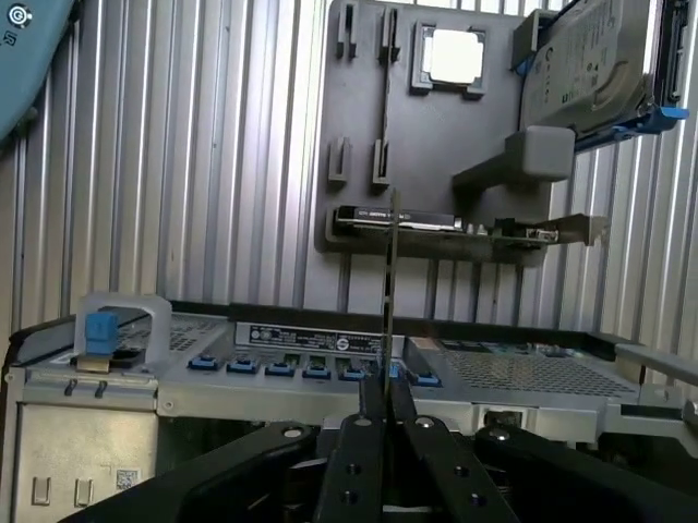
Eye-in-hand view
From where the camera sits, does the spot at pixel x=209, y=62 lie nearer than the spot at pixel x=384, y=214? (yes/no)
No.
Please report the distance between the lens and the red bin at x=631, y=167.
This image doesn't seem to have a red bin in it.
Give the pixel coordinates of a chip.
x=453, y=53
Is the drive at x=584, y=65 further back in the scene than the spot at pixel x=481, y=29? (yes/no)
No.
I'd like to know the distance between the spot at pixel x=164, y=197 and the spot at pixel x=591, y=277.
390mm.
